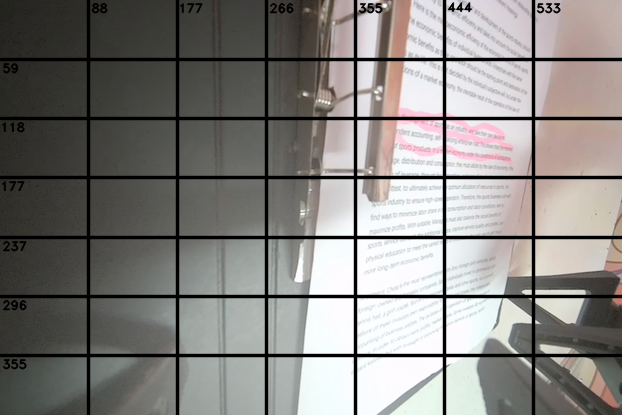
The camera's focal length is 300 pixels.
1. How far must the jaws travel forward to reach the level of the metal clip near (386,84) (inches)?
Approximately 1.7 inches
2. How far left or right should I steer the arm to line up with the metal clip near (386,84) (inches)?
Right by 0.9 inches
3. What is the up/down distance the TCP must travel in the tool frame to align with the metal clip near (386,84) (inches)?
Up by 2.9 inches
